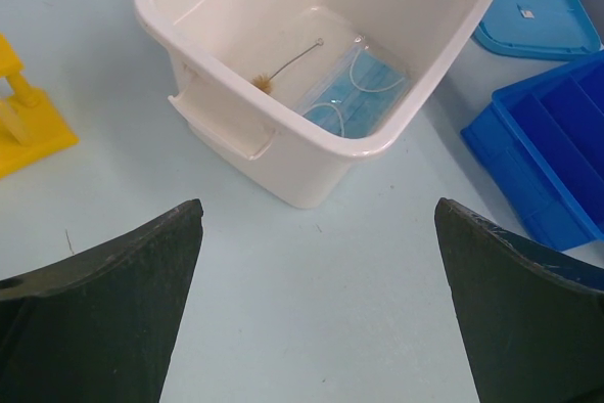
After releasing the blue face mask located at (364, 88), which way in the camera image should the wrist move to get to the brush located at (264, 78), right or left?
Options: left | right
left
Two claims: the blue face mask located at (364, 88) is to the left of the brush located at (264, 78), or the blue face mask located at (364, 88) is to the right of the brush located at (264, 78), from the camera's view. Which direction appears in the false claim: right or left?
Options: right | left
left
For a person standing where the camera is and facing the same way, which hand, right or left, is farther from the yellow holed tube rack located at (30, 131)?
Options: right | left
right
